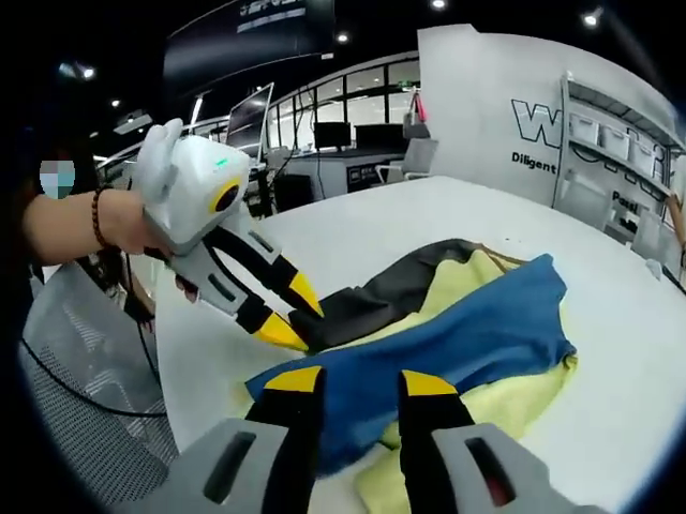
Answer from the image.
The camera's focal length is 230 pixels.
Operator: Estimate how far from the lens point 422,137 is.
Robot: Point 422,137 sits about 214.1 cm away.
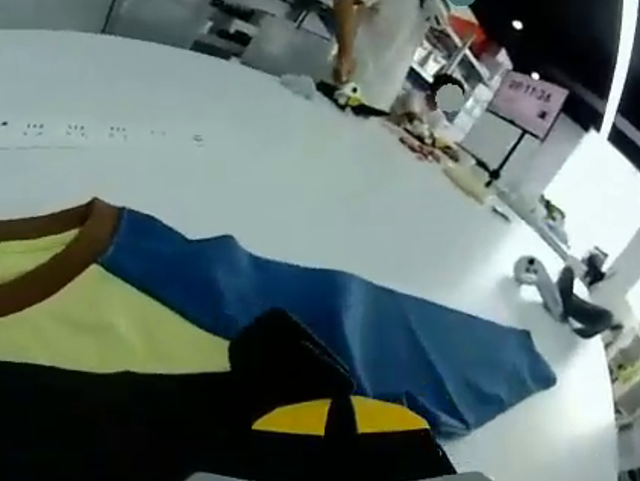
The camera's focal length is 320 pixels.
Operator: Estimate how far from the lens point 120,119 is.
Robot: Point 120,119 sits about 25.4 cm away.
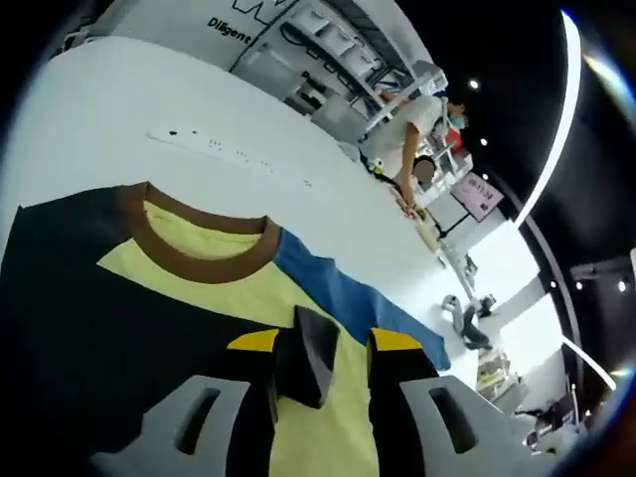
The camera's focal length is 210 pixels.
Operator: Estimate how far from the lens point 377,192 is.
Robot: Point 377,192 sits about 79.3 cm away.
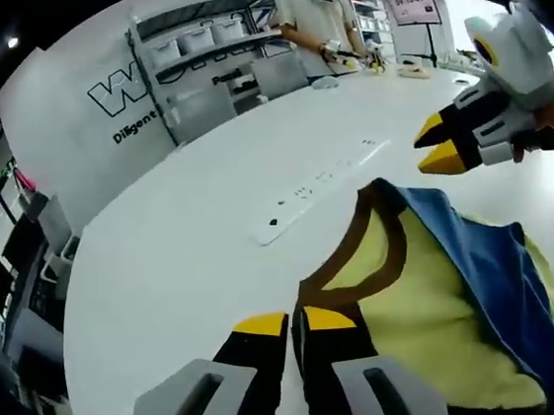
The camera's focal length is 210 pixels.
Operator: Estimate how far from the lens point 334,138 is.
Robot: Point 334,138 sits about 37.2 cm away.
